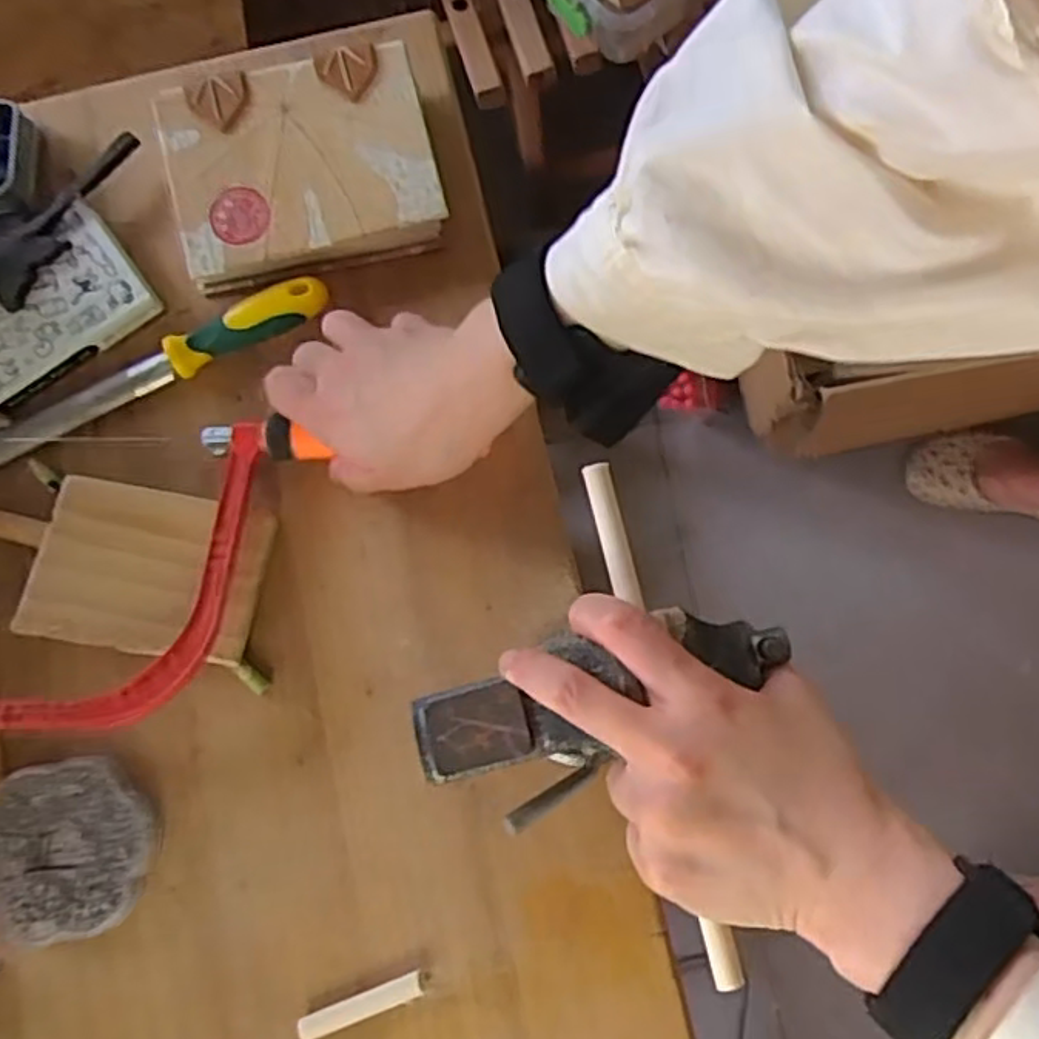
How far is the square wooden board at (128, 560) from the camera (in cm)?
40.7
